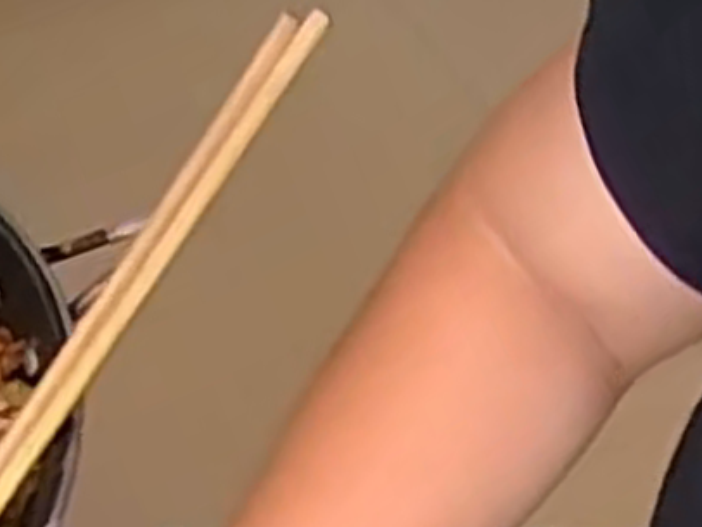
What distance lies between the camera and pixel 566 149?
1.288ft

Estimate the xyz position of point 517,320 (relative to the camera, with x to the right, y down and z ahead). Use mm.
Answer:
(50, 17, 410)

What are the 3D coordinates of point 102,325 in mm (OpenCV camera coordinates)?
(-75, 19, 423)

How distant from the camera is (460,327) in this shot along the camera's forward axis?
0.404 metres

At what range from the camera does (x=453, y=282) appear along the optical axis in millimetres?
406

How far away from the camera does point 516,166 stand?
0.410 metres

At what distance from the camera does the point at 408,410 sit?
1.320 ft

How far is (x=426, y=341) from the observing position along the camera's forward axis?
40.2 cm

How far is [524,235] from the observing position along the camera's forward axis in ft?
1.320

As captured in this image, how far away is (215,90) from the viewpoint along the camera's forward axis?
2674 millimetres

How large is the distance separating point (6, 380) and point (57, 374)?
0.200 feet

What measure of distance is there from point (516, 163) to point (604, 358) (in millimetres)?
71

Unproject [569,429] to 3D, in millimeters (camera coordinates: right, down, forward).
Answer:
(70, 53, 432)

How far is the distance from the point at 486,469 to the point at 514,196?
0.084 metres

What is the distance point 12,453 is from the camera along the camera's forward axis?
0.428m

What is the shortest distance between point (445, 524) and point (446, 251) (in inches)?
3.27
